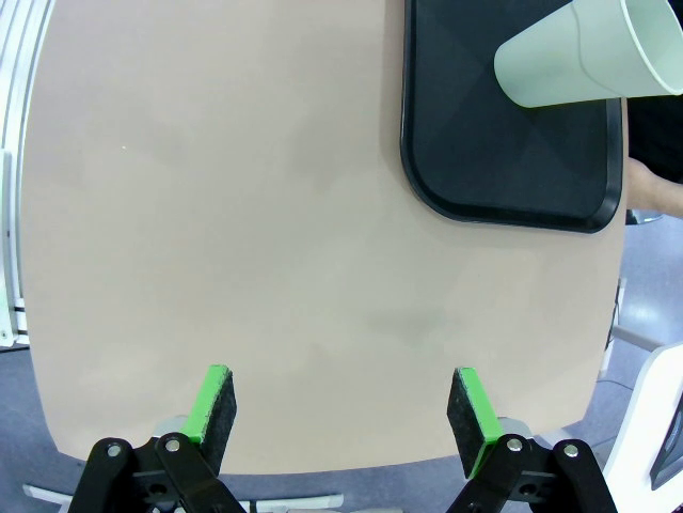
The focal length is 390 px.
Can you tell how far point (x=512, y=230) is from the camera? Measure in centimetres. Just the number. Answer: 33.3
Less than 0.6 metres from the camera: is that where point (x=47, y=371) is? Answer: yep
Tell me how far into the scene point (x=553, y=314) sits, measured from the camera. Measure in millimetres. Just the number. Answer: 361
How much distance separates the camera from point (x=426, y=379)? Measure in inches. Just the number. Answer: 13.4
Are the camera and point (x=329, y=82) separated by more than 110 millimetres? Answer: yep
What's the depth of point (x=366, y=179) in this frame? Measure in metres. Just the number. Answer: 0.297
